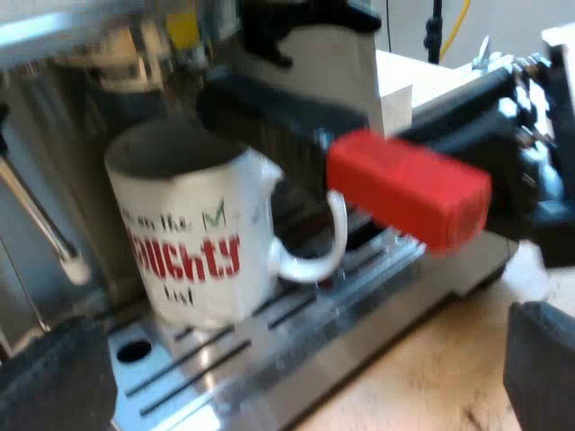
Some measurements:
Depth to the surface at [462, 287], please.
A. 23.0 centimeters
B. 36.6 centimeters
B. 36.6 centimeters
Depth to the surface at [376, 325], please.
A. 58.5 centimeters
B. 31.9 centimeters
B. 31.9 centimeters
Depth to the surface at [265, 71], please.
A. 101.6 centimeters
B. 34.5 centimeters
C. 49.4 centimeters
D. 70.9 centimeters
B. 34.5 centimeters
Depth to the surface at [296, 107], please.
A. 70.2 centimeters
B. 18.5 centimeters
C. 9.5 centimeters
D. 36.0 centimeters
B. 18.5 centimeters
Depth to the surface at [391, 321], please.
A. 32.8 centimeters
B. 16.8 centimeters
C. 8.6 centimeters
A. 32.8 centimeters
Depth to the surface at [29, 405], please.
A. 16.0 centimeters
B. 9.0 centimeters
B. 9.0 centimeters
